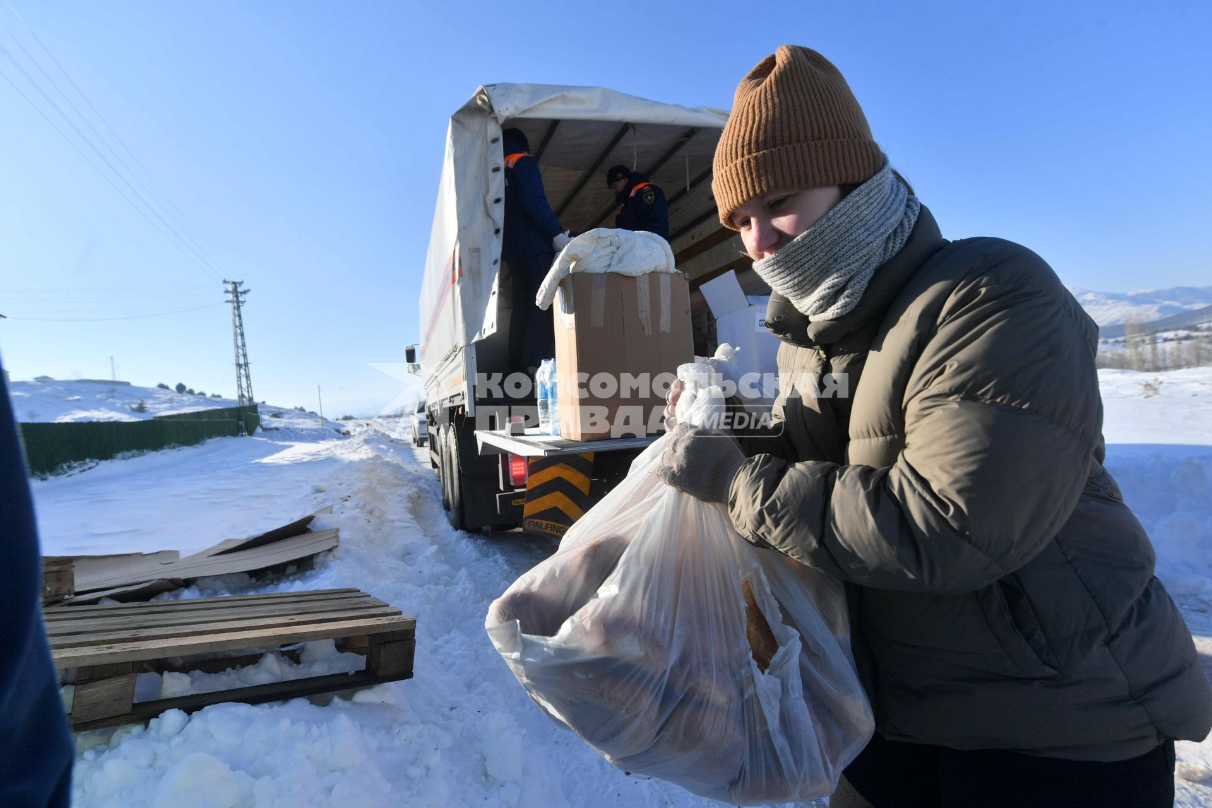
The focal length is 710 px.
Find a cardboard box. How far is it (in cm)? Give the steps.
Location: (618, 351)
Edge pixels: (593, 440), (641, 275)
Span in pixels = sqrt((641 - 593)^2 + (440 - 275)^2) = 172 px
Actual span ≈ 58.6 cm
Depth = focal length * actual span / span in pixels = 710 * 58.6 / 172 = 241.9 cm
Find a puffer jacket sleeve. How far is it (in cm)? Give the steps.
Location: (955, 447)
Edge pixels: (817, 567), (1086, 320)
Span in pixels = sqrt((1086 - 817)^2 + (567 - 320)^2) = 365 px
Actual span ≈ 42.1 cm
Depth = focal length * actual span / span in pixels = 710 * 42.1 / 365 = 81.9 cm
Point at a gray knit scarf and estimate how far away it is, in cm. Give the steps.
Location: (844, 249)
Edge pixels: (788, 298), (908, 189)
Span in pixels = sqrt((908 - 788)^2 + (298 - 189)^2) = 162 px
Actual span ≈ 22.4 cm
Depth = focal length * actual span / span in pixels = 710 * 22.4 / 162 = 98.2 cm
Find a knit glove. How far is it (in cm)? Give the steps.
Location: (701, 462)
Edge pixels: (665, 452), (736, 471)
Span in pixels = sqrt((736 - 665)^2 + (471 - 452)^2) = 73 px
Actual span ≈ 10.9 cm
Depth = focal length * actual span / span in pixels = 710 * 10.9 / 73 = 106.0 cm
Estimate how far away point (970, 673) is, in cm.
93.0
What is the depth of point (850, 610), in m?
1.06
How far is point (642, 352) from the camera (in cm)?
246.0
